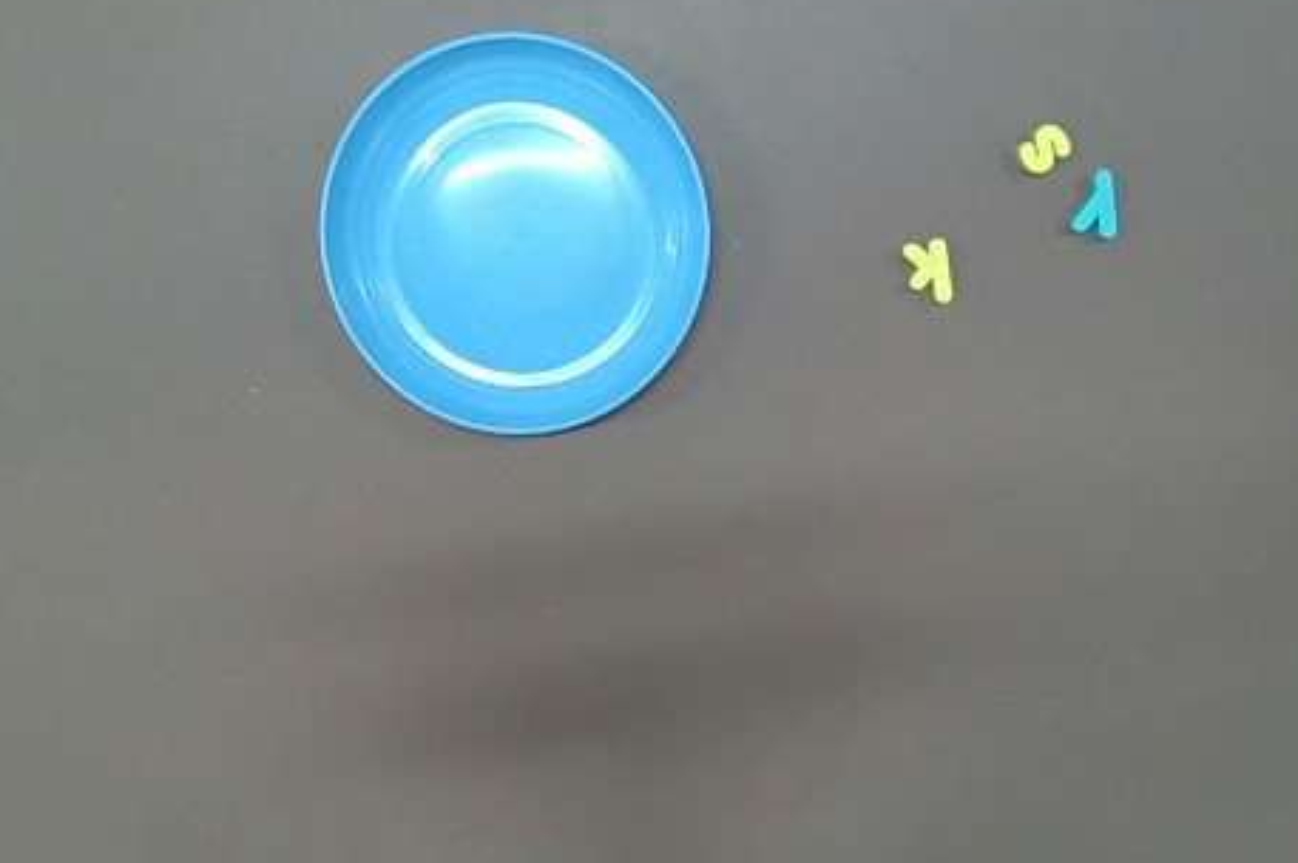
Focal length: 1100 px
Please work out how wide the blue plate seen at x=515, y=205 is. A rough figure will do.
approx. 8 inches
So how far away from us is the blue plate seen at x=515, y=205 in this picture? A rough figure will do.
approx. 22 inches
